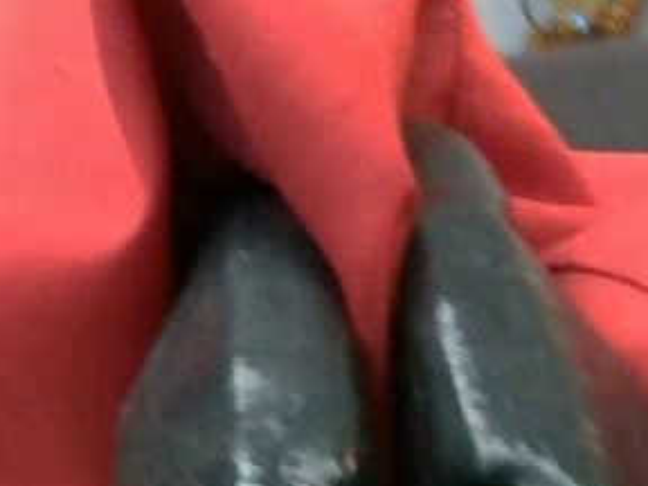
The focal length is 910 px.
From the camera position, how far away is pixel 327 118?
2.71 inches

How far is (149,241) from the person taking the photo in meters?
0.072

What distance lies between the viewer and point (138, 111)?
77 millimetres

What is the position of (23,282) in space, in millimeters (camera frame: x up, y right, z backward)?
(-3, -24, -71)

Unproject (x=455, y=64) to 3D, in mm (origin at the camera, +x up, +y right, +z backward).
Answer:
(20, 14, -103)

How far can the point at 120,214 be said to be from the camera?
0.072 meters

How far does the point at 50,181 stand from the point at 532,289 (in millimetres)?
39

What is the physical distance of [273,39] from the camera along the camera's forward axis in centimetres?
7.1

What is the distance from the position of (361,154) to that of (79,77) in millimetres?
28

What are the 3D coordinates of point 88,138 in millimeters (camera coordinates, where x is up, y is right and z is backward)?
(9, -20, -76)

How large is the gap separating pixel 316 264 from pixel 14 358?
0.026 metres

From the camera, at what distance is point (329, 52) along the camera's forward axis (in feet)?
0.236

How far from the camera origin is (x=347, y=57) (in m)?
0.073

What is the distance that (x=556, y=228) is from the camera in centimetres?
9.7

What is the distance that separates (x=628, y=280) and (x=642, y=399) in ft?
0.072

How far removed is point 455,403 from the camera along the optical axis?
0.191ft
